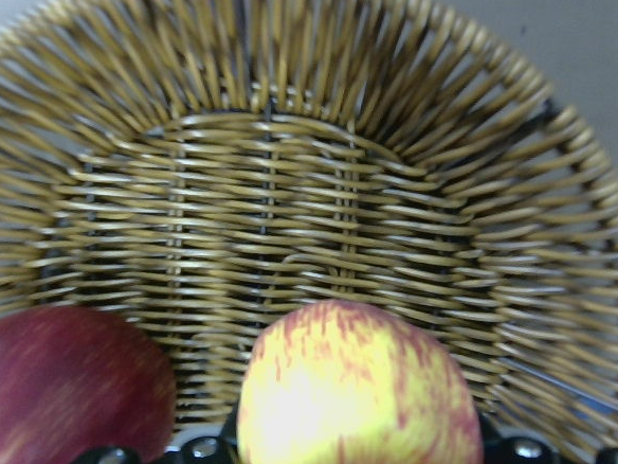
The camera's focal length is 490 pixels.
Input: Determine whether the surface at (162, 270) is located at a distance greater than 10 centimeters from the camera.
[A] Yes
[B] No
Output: A
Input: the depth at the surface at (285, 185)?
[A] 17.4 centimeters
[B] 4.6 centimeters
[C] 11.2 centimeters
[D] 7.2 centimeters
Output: A
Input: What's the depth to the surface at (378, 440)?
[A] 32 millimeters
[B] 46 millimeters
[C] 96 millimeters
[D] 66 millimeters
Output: C
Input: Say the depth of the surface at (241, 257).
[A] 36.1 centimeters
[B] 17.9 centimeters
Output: B
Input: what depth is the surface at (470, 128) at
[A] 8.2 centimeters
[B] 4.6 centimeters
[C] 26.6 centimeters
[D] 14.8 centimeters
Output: D
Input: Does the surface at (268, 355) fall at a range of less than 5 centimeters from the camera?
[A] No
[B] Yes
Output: A
